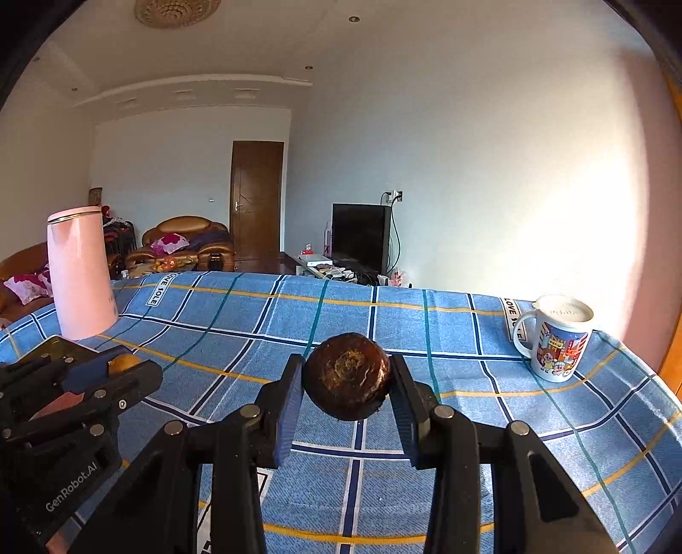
[request] Compared with the mug, which side edge of the frame is the dark brown fruit at [347, 375] closer to, right or left?
[reply] left
[request] In a horizontally flipped copy of this image, which side of the dark brown fruit at [347, 375] would the mug be on, right or left?
[reply] left
